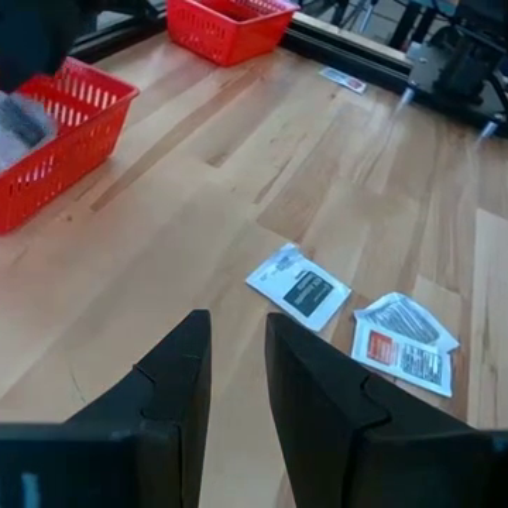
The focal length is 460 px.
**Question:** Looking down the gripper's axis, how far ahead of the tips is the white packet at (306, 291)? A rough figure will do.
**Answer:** Approximately 0.19 m

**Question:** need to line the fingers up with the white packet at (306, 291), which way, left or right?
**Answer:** Right

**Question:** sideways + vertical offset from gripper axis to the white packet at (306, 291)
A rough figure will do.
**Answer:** Right 0.06 m / down 0.07 m

